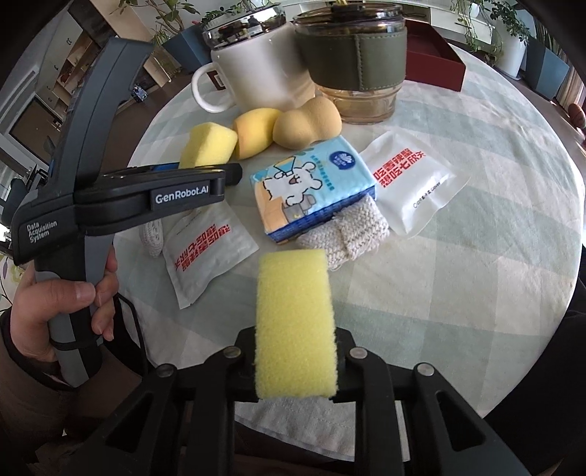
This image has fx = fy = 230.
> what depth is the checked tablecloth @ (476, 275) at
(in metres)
~0.111 metres.
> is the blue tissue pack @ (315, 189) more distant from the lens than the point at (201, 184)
Yes.
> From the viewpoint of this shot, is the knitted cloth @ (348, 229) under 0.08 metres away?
No.
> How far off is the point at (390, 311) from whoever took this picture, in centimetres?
~12.1 centimetres.
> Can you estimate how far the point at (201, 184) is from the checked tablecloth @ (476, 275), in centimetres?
~17.5 centimetres.
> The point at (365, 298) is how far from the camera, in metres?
~0.128 metres.
